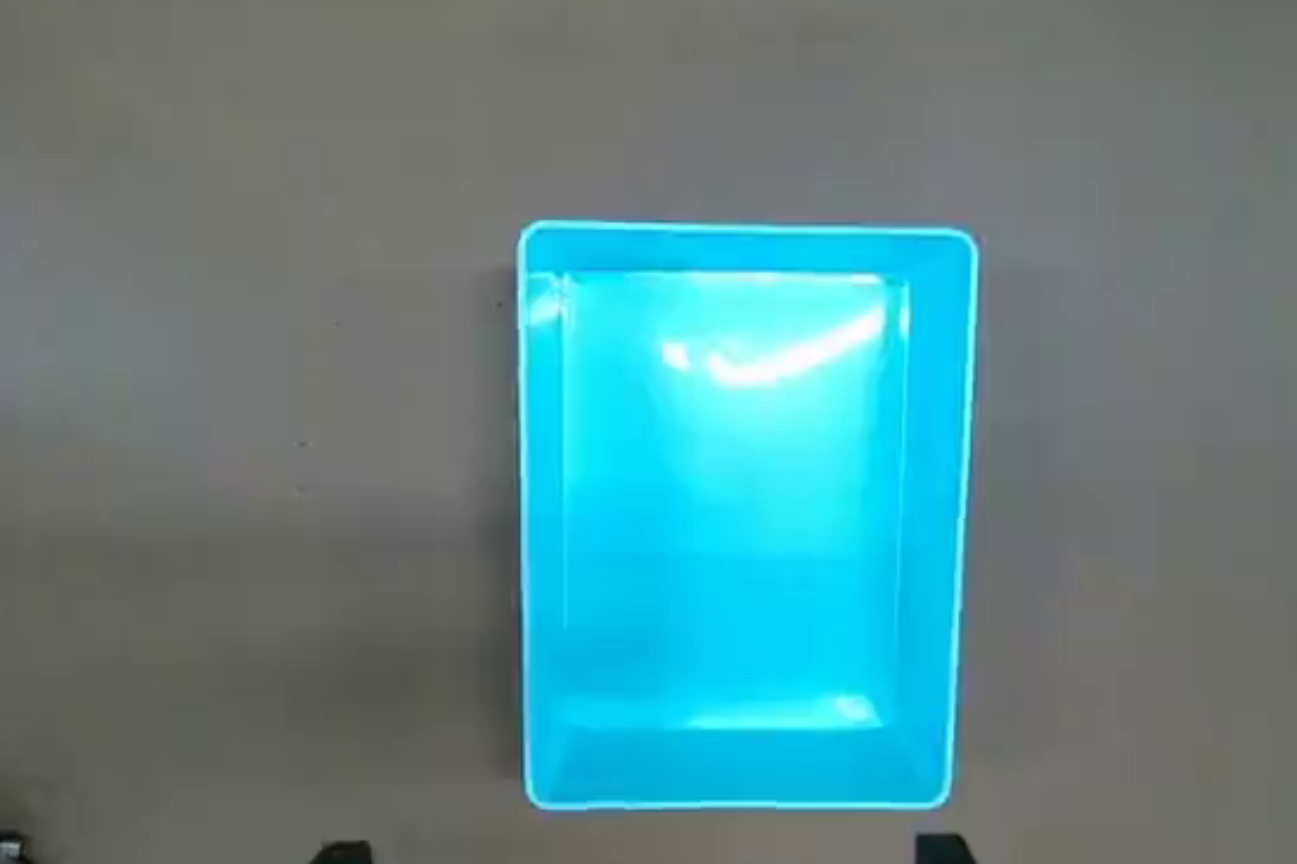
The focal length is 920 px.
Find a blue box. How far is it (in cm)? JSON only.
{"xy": [751, 521], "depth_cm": 59.1}
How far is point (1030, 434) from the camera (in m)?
0.59
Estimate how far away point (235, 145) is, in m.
0.55
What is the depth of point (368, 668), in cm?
59.3
